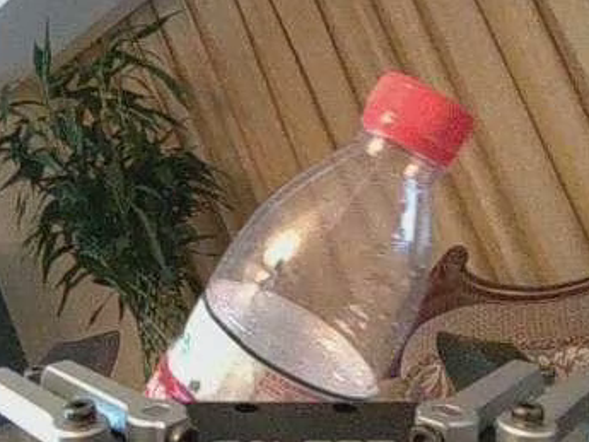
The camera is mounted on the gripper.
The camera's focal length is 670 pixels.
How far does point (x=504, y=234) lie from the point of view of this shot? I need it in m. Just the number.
2.38

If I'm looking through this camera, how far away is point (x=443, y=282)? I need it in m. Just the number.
1.93

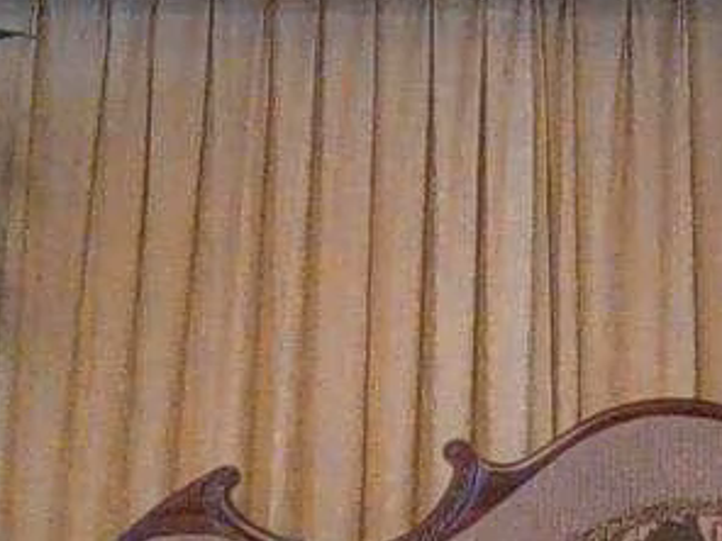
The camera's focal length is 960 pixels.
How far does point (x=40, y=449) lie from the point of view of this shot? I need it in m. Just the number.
2.97

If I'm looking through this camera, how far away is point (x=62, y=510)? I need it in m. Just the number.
2.94

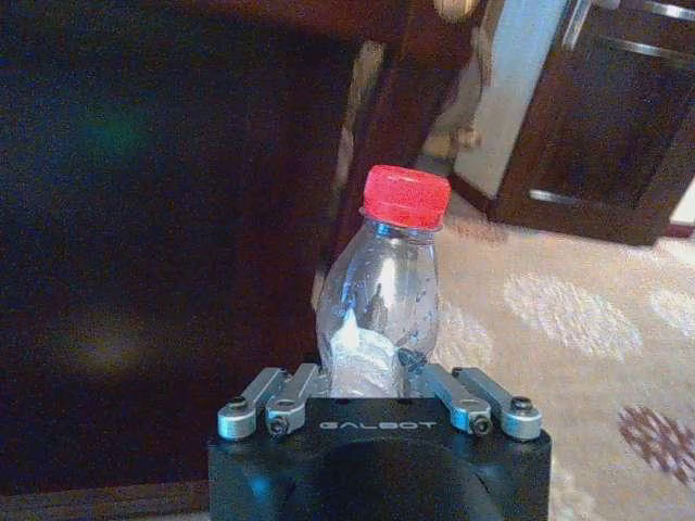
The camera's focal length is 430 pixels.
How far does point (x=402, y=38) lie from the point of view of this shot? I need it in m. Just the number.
0.36

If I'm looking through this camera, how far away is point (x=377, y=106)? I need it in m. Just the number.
0.42

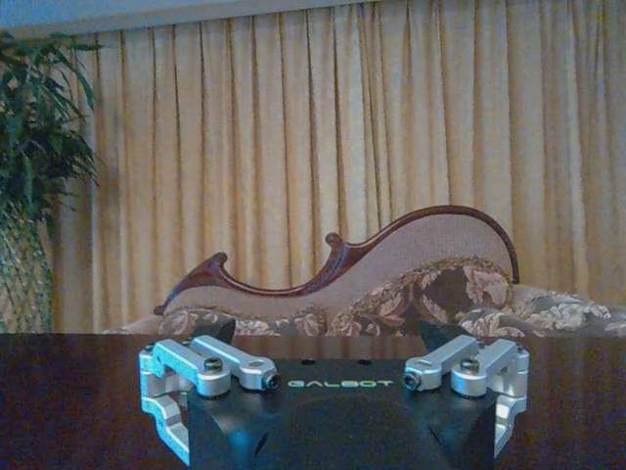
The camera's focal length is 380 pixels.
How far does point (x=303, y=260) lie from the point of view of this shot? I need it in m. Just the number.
2.35

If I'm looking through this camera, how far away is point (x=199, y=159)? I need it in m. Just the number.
2.44

